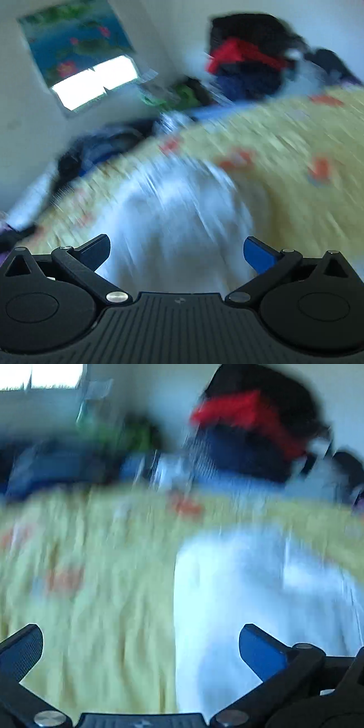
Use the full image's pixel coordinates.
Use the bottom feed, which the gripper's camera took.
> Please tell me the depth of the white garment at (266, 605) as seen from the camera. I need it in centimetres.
26.8 cm
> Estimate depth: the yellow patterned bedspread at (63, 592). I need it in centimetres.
38.5 cm
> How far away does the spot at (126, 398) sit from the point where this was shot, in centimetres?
265.0 cm
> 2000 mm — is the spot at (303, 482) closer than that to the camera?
Yes
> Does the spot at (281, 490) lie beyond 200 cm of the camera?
No
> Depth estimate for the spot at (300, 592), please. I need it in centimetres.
28.0 cm
